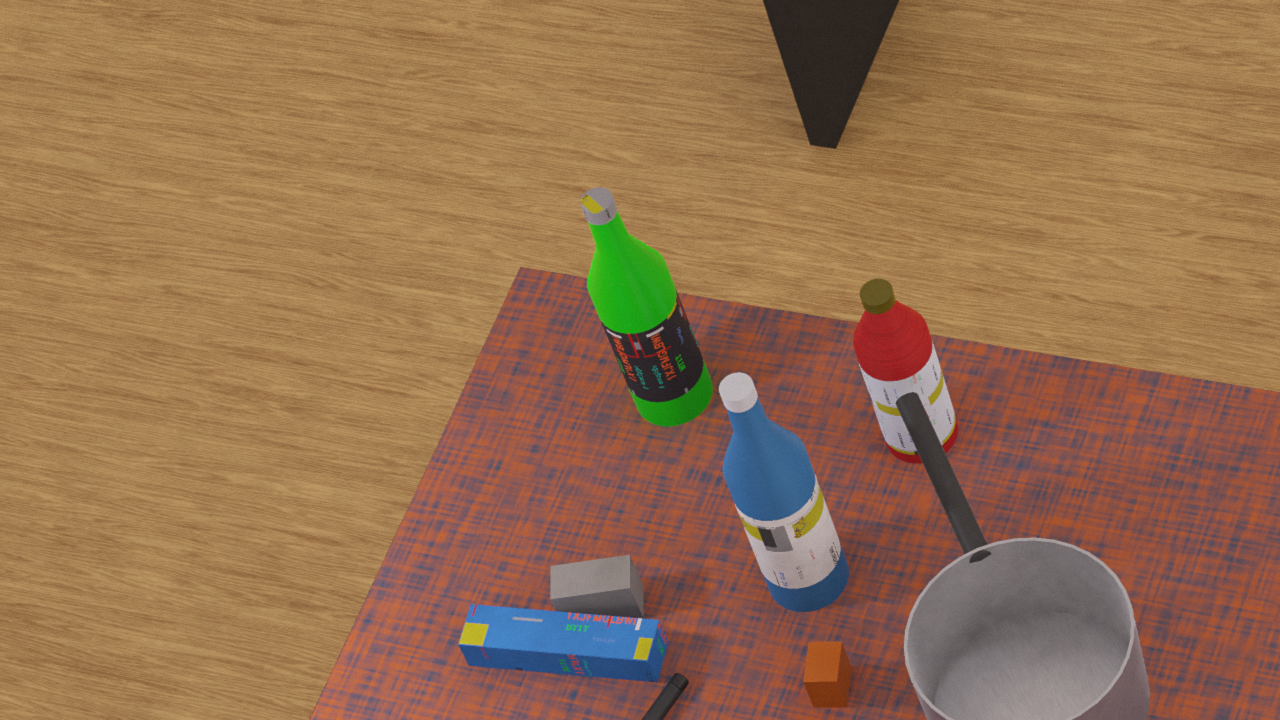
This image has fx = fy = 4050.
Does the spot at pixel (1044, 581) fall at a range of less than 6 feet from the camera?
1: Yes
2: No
2: No
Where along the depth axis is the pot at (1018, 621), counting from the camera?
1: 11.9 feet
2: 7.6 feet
1: 11.9 feet
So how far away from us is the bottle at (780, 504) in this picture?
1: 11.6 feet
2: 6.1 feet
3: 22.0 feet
1: 11.6 feet
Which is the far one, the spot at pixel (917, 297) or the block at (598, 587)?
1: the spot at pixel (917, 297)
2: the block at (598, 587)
1: the spot at pixel (917, 297)
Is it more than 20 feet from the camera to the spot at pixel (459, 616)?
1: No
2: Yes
1: No
